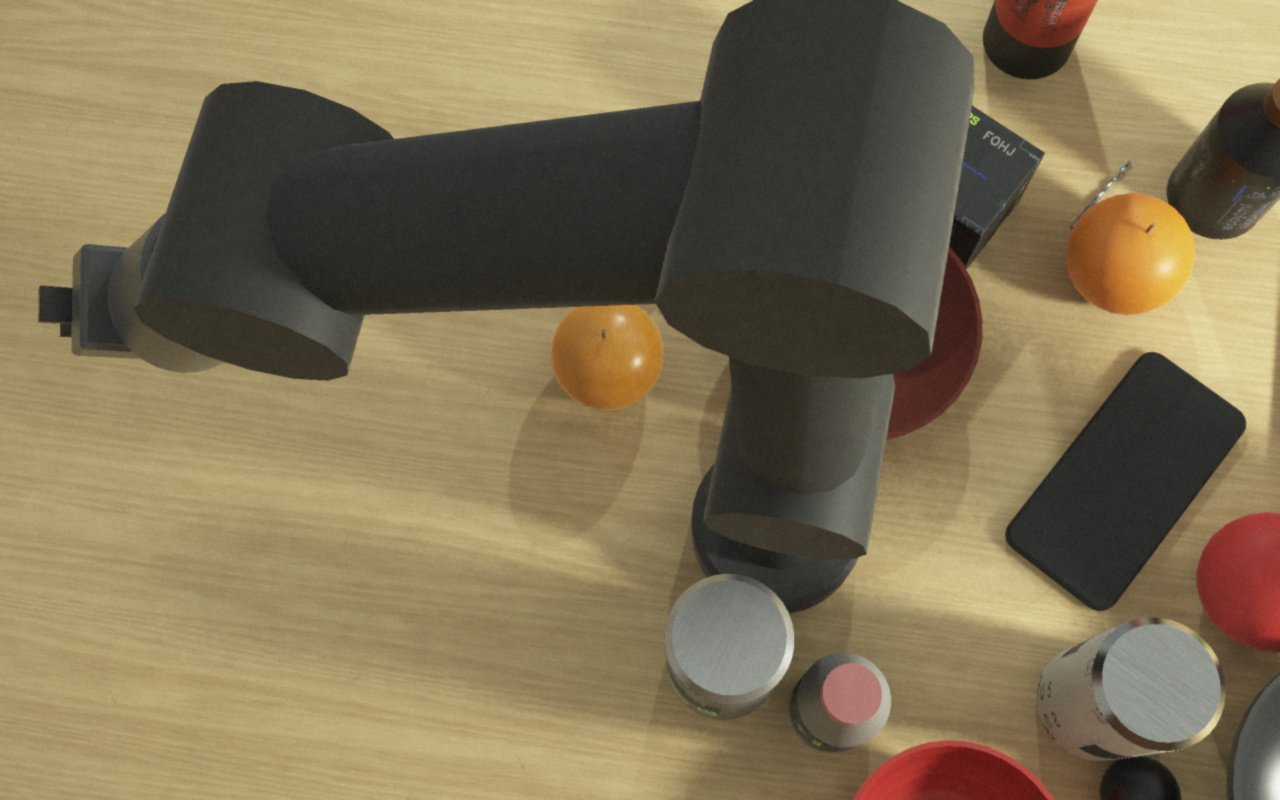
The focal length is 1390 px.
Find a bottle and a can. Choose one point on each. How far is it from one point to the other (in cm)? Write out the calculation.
Bottle: at (839, 703), depth: about 70.3 cm
Can: at (1132, 691), depth: about 69.0 cm
Gap across the image: about 14.4 cm
Depth gap = 70.3 - 69.0 = 1.3 cm
Distance = sqrt(gap across the image^2 + depth gap^2) = sqrt(14.4^2 + 1.3^2) = 14.5 cm
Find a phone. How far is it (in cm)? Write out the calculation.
Pixel: (1125, 481)
Edges: (1051, 578), (1199, 381)
Apparent size = sqrt((1199 - 1051)^2 + (578 - 381)^2) = 246 px
Actual size: about 15.7 cm
Distance = focal length * actual size / apparent size = 1390 * 15.7 / 246 = 88.7 cm
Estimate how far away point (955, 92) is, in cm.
38.2
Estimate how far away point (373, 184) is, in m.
0.450
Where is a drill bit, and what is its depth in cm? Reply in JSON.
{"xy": [1102, 192], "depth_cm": 89.7}
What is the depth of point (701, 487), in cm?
81.8
